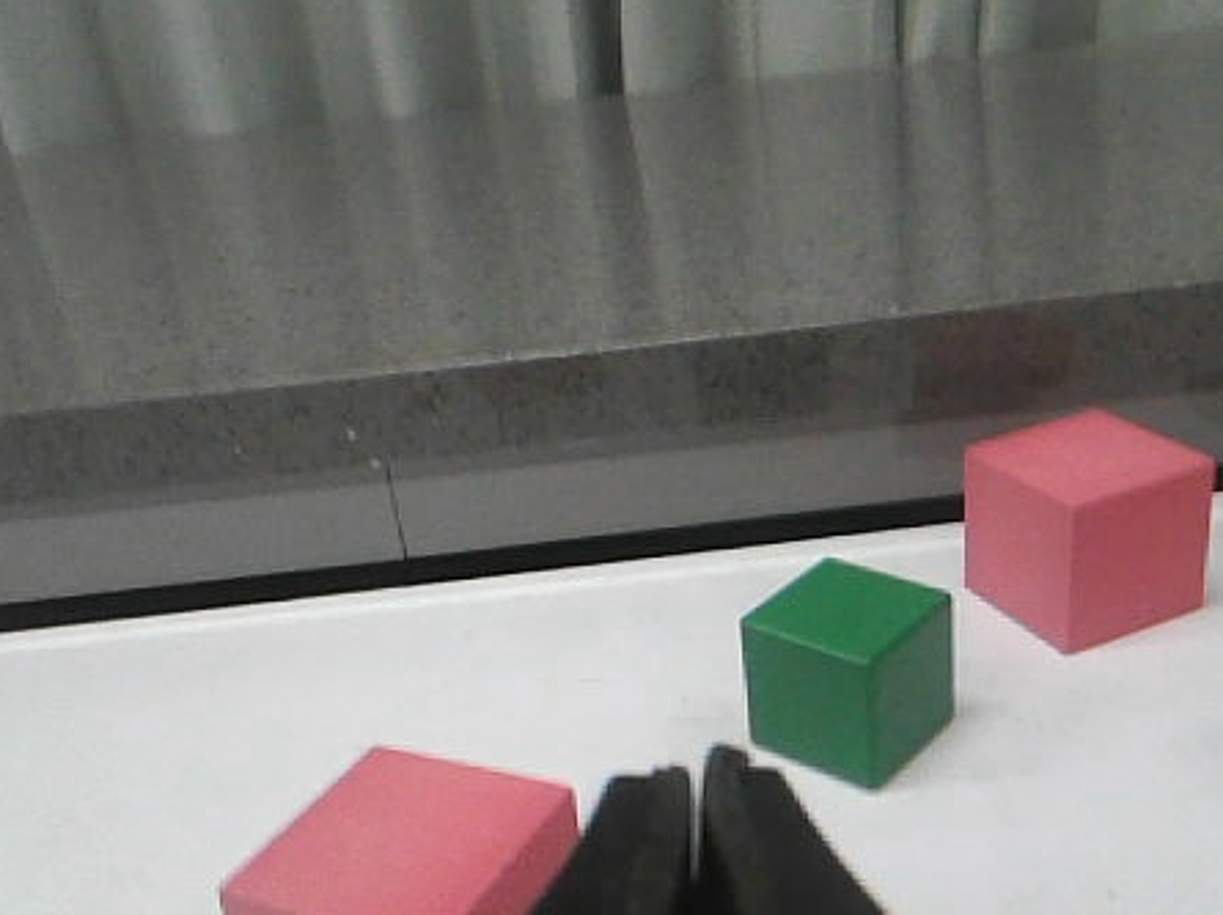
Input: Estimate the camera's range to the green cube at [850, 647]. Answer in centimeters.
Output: 39.7 centimeters.
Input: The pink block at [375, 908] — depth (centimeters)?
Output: 30.2 centimeters.
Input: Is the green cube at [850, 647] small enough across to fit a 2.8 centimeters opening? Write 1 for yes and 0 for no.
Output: 0
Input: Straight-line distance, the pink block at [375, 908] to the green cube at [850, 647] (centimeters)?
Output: 16.0 centimeters.
